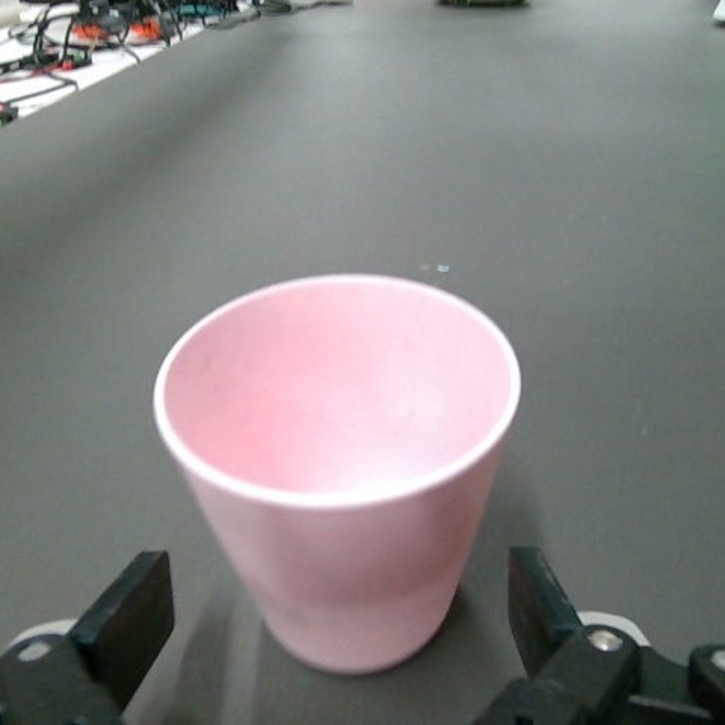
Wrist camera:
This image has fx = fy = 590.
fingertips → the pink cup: 4cm
